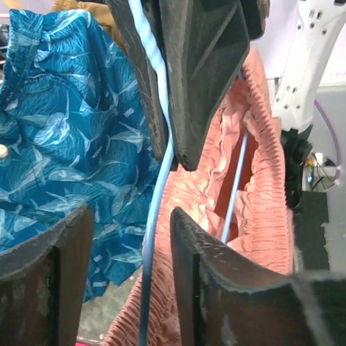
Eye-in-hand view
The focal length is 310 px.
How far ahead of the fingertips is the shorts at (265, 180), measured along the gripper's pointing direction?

2.4 inches.

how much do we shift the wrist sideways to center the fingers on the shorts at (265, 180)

3.7 inches to the right.

